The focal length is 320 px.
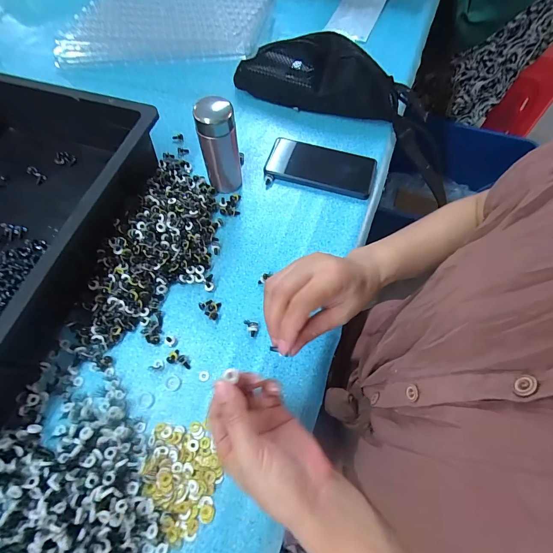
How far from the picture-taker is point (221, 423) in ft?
0.85

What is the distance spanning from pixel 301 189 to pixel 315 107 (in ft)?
0.58

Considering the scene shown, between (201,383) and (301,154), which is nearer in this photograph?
(201,383)

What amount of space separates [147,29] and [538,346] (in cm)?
71.4

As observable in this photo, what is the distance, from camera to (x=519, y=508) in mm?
160

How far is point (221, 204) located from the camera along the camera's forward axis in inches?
18.30

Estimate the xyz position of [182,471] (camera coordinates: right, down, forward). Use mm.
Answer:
(-95, 198, 322)

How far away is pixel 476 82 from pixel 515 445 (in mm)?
1413

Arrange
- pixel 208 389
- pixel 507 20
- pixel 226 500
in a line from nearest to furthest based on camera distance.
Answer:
pixel 226 500
pixel 208 389
pixel 507 20

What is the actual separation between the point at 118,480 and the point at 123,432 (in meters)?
0.04

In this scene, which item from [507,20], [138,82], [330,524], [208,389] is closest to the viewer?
[330,524]

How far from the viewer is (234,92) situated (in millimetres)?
573

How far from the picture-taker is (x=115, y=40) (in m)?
0.55

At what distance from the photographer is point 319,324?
280 mm

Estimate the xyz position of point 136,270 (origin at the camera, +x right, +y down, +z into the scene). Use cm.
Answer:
(-17.7, -0.8, 39.9)

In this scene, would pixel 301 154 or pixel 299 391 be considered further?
pixel 301 154

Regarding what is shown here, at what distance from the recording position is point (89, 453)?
325 mm

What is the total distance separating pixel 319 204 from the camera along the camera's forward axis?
481 millimetres

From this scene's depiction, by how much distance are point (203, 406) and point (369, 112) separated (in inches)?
21.45

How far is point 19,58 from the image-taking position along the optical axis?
1.947 ft

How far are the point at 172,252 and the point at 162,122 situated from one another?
0.28 metres

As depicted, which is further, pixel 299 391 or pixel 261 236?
pixel 261 236

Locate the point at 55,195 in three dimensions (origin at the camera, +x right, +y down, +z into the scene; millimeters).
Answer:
(-330, -121, 473)
